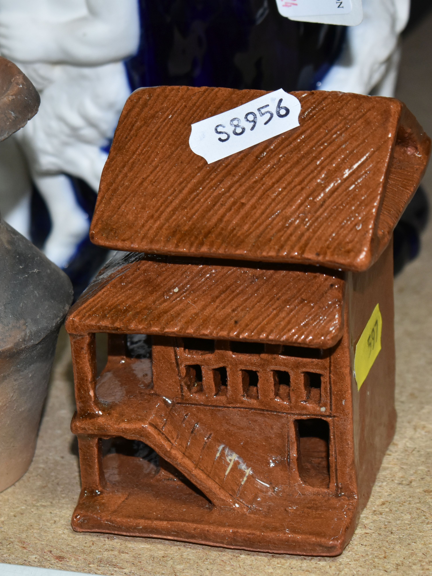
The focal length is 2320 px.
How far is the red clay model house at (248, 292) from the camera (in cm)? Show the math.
Edge pixels: (248, 91), (248, 548)
True span ≈ 11.6 cm
Apparent span = 548 − 91 = 457 px
Distance from the camera = focal length × true span / apparent span = 2320 × 11.6 / 457 = 58.9 cm
